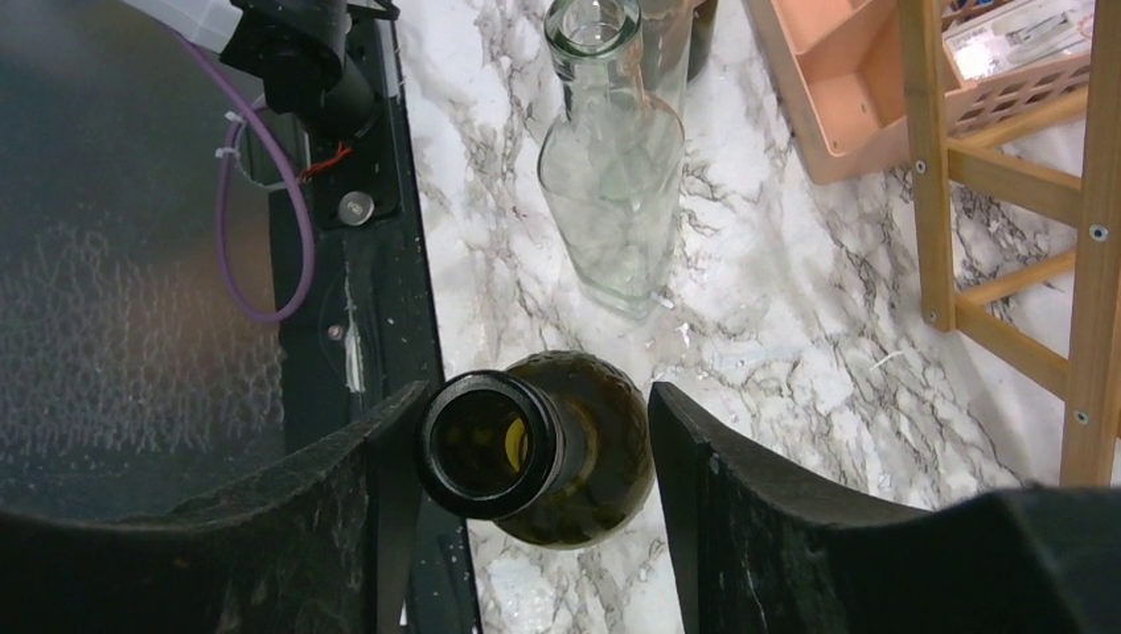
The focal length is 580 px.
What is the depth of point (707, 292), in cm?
40.8
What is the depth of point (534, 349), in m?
0.415
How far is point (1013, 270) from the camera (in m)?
0.382
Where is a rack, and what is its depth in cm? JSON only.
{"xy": [1076, 201], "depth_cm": 24.3}
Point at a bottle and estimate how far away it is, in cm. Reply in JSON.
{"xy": [534, 458], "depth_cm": 11.1}
